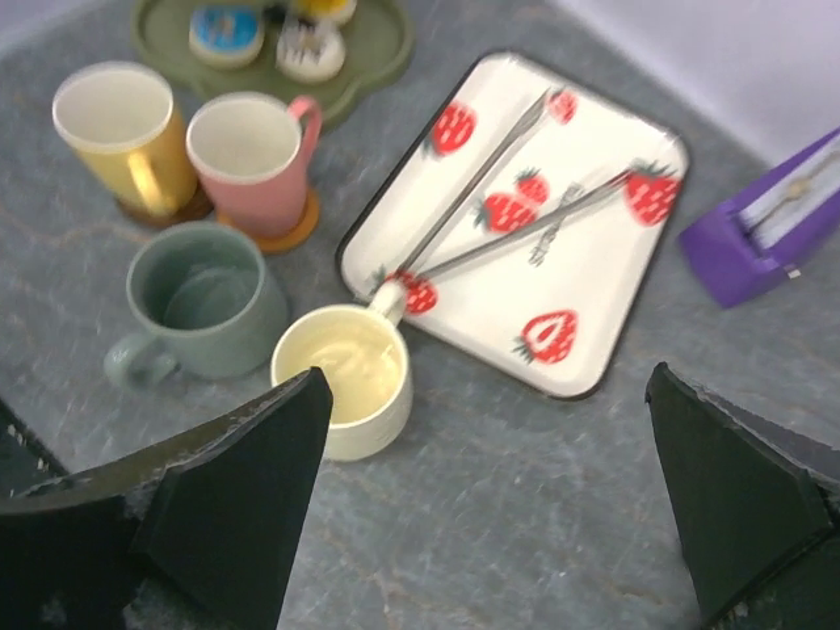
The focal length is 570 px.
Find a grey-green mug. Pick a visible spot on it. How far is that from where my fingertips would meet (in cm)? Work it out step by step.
Where the fingertips would meet: at (488, 381), depth ~ 15.0 cm
Grey-green mug: at (205, 298), depth ~ 47.9 cm
Forward = object depth - fingertip depth = 47.9 - 15.0 = 32.9 cm
Right of the fingertips ~ -24.3 cm
Down from the fingertips ~ -3.2 cm
Total distance = sqrt(forward**2 + right**2 + down**2) = sqrt(32.9**2 + (-24.3)**2 + (-3.2)**2) = 41.0 cm
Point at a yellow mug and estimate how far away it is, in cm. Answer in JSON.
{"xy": [116, 114], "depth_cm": 45.6}
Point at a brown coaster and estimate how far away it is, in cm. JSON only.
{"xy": [298, 236], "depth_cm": 51.4}
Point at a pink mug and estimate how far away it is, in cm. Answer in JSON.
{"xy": [252, 150], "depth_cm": 48.1}
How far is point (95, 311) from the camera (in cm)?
46.5
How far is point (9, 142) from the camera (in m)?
0.510
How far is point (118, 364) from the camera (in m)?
0.380
